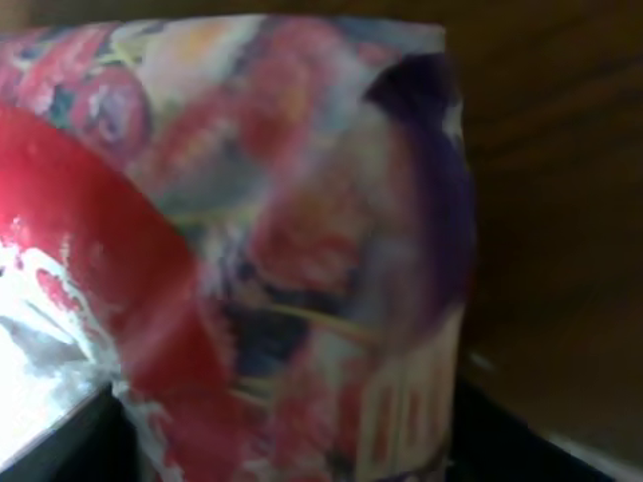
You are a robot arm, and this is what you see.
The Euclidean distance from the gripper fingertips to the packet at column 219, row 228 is 5.3cm.
